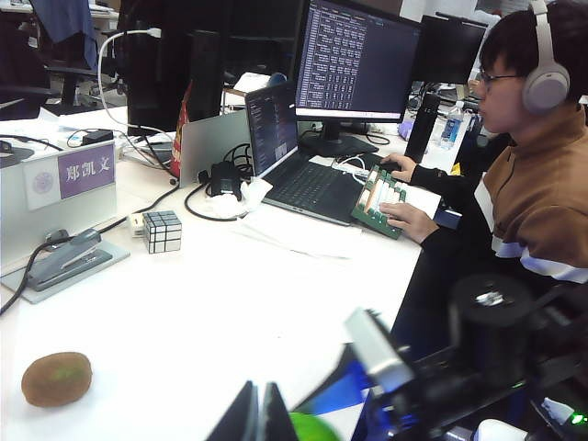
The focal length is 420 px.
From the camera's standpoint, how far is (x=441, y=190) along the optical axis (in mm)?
1353

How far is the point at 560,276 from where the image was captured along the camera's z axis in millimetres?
817

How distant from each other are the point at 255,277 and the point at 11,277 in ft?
1.270

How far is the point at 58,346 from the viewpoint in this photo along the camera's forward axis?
1.827 ft

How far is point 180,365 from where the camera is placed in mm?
565

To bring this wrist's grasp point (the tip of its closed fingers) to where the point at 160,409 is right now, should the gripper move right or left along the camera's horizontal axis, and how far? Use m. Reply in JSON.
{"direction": "left", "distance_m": 0.160}

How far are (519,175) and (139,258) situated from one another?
82.7cm

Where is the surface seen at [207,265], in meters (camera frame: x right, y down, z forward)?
(-0.177, 0.081, 0.780)

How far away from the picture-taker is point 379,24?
1.461 metres

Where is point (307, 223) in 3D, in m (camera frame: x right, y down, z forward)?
(0.013, 0.005, 0.994)

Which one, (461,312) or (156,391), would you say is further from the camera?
(156,391)

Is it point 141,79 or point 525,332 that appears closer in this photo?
point 525,332

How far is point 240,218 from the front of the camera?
0.964 m

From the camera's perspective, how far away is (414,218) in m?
0.999

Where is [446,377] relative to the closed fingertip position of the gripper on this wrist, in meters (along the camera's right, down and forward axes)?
(0.135, 0.097, 0.268)

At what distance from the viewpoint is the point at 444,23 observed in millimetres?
2516

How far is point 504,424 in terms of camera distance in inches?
22.67

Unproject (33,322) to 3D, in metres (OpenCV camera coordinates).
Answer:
(-0.376, 0.141, 0.587)

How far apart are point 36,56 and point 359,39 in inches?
60.69

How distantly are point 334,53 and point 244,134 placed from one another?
0.428 metres

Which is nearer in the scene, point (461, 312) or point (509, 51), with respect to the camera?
point (461, 312)

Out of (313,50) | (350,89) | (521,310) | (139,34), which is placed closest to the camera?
(521,310)

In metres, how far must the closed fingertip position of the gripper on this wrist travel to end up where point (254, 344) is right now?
0.551

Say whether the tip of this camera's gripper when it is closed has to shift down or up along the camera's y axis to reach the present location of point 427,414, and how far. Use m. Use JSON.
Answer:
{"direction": "down", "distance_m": 0.124}

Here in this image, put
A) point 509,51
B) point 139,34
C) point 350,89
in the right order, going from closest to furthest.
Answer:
point 509,51 → point 139,34 → point 350,89

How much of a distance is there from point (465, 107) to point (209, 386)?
2479mm

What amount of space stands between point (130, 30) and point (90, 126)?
0.394 metres
